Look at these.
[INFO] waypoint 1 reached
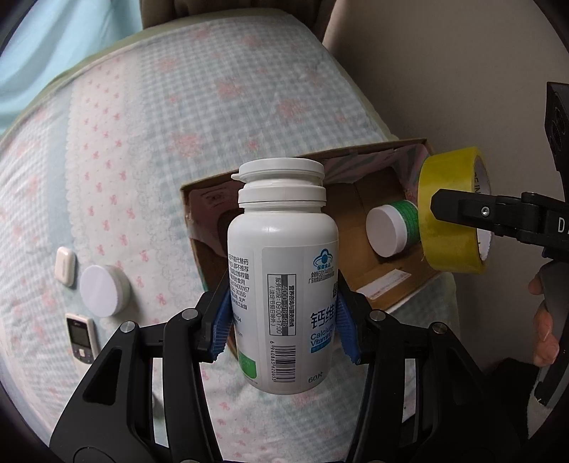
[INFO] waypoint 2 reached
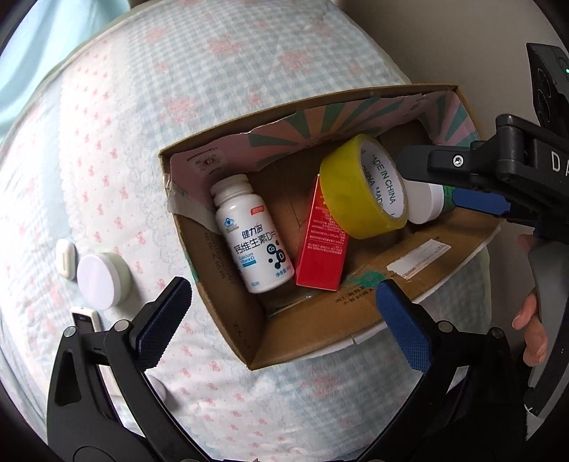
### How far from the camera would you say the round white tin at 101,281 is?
I'd estimate 17.8 cm.

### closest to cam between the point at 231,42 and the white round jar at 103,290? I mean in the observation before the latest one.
It's the white round jar at 103,290.

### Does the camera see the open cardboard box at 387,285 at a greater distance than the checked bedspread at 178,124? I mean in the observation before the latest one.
No.

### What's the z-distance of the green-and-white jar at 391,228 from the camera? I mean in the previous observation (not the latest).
24.9 cm or so.

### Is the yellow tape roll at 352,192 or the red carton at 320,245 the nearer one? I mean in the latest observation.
It's the yellow tape roll.

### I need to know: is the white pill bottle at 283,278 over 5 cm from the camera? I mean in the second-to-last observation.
Yes.

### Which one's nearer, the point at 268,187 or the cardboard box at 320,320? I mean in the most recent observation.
The closer one is the cardboard box at 320,320.

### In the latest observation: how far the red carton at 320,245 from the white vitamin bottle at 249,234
Looks like 6.4 cm.

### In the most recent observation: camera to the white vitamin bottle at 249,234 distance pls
Its depth is about 18.3 cm.

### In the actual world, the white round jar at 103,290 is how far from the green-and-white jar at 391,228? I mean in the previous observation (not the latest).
The distance is about 37.0 cm.

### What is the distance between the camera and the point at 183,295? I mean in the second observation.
Depth: 10.1 cm.

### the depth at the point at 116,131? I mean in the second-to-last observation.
It's about 26.0 cm away.

